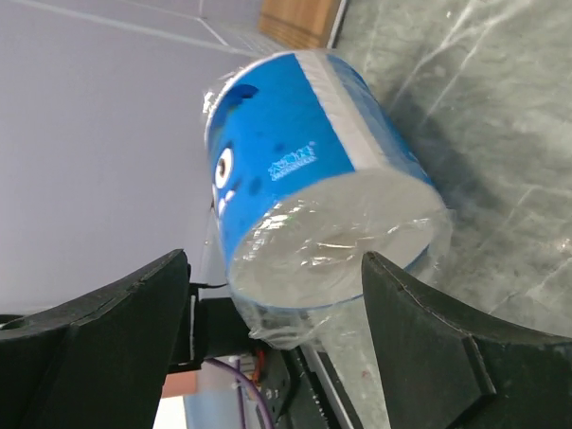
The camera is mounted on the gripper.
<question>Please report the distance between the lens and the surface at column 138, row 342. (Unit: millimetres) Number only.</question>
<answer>101</answer>
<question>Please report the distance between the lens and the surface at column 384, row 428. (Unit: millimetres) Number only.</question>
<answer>229</answer>
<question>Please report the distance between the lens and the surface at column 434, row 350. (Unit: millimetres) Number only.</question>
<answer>74</answer>
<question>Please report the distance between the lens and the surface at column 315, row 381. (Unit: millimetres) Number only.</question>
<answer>312</answer>
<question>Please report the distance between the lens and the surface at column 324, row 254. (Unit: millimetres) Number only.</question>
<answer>167</answer>
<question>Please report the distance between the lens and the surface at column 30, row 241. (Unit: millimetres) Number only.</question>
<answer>588</answer>
